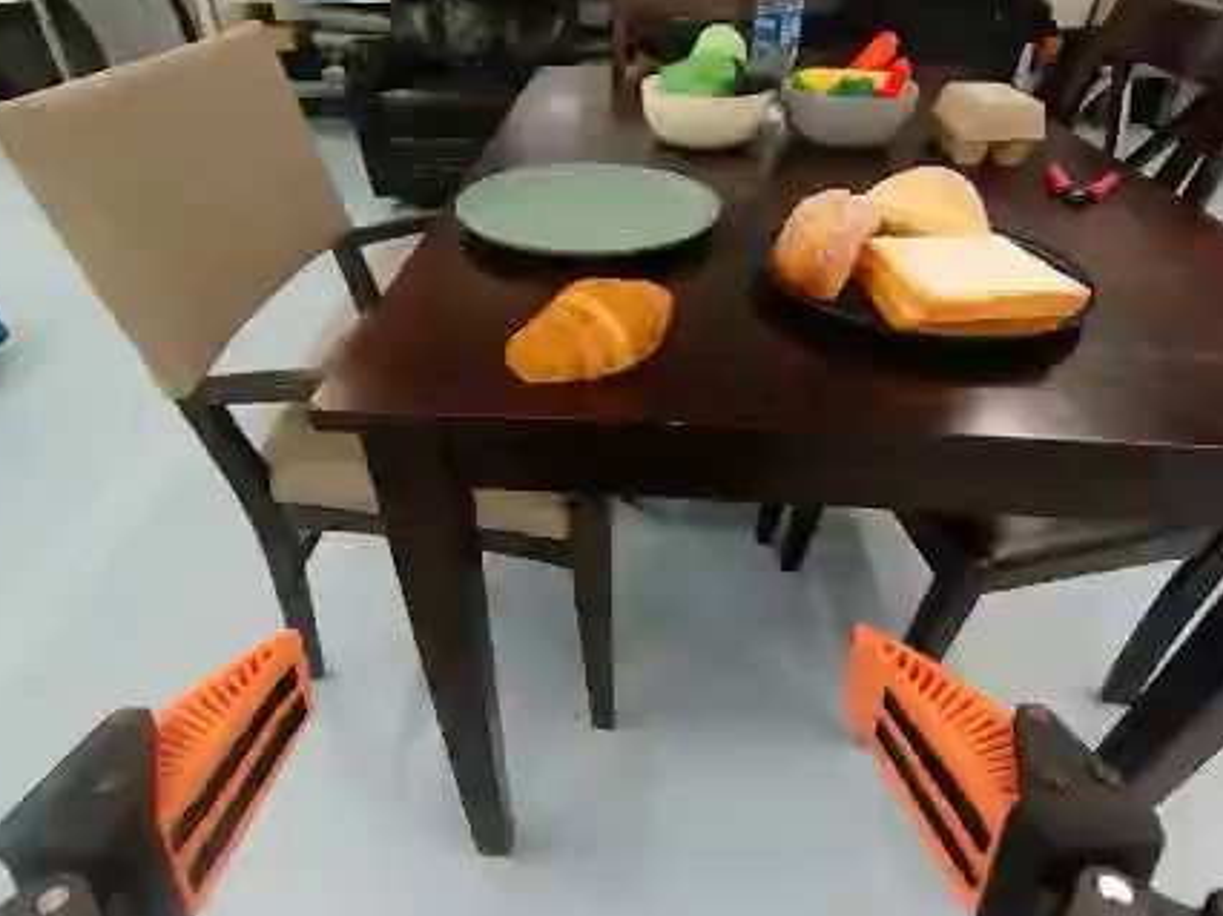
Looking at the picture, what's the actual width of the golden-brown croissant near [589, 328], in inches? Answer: 2.7 in
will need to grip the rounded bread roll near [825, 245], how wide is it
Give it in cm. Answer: Around 6.2 cm across.
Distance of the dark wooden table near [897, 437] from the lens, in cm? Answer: 41.3 cm, roughly.
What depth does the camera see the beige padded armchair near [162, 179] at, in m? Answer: The depth is 0.671 m.
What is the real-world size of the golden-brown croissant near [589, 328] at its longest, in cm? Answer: Maybe 10.4 cm.
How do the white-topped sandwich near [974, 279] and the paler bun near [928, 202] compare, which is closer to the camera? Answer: The white-topped sandwich is the nearer one.
